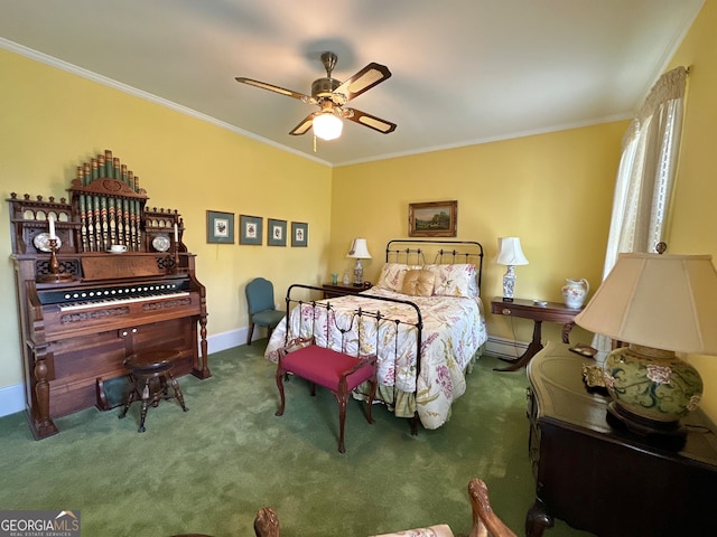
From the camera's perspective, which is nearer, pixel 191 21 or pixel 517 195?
pixel 191 21

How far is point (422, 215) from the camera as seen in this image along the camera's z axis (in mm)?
4316

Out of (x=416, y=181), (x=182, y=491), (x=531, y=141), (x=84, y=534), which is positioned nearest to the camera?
(x=84, y=534)

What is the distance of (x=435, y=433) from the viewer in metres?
2.24

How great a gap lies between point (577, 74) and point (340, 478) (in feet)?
11.2

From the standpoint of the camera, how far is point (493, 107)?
297cm

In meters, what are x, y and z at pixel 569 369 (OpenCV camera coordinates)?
(1.07, 0.52, 1.52)

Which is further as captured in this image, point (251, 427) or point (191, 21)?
point (251, 427)

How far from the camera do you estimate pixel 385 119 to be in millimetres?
3281

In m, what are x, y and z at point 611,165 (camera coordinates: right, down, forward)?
(2.67, -1.09, 3.16)

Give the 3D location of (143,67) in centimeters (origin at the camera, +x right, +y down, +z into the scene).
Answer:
(-174, -163, 243)

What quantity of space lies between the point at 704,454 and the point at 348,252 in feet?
14.1

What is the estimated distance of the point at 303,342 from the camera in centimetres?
272

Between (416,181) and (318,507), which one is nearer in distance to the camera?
(318,507)

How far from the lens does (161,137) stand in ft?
10.0

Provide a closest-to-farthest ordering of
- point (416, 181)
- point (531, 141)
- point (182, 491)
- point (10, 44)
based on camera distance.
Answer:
1. point (182, 491)
2. point (10, 44)
3. point (531, 141)
4. point (416, 181)

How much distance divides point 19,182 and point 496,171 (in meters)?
4.61

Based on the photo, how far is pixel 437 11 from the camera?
1.75 meters

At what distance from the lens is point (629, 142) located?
8.36ft

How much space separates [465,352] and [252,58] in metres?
3.04

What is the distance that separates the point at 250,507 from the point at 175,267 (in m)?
2.28

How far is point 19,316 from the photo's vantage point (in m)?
2.34

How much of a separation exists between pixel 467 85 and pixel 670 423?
2608mm
